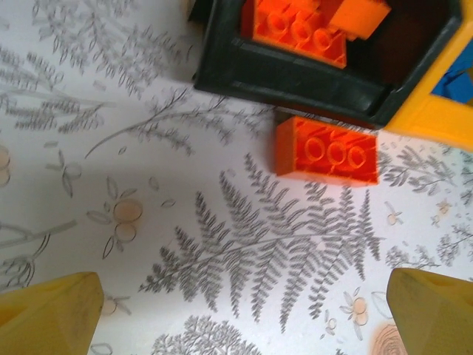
Which half of the photo should I crop off to remove the part of the black container at pixel (363, 94), left or right?

Right

As the wrist camera sees it, which direction, left or right, brings the gripper toward contact with the red-orange lego at pixel (315, 151)?

Right

When the black container at pixel (363, 94) is dragged toward the photo's centre, which side of it leads, right or left?

Left

